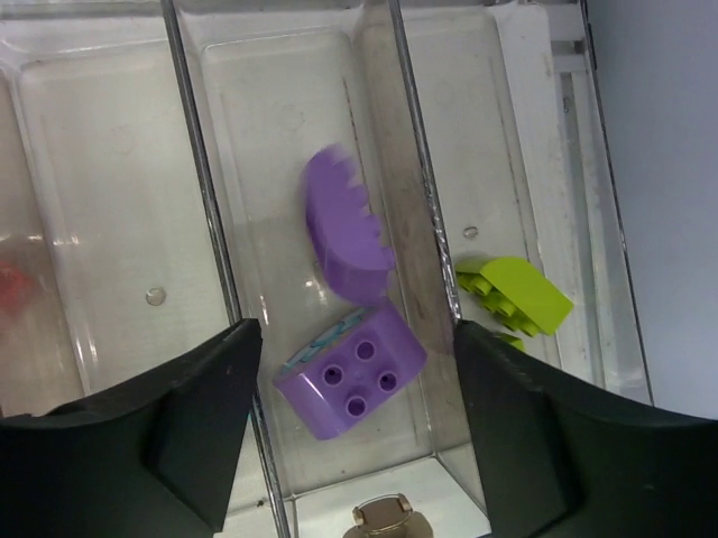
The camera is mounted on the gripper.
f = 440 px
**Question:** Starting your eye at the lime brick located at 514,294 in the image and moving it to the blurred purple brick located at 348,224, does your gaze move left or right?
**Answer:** left

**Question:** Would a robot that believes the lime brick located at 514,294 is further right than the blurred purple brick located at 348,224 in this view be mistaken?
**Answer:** no

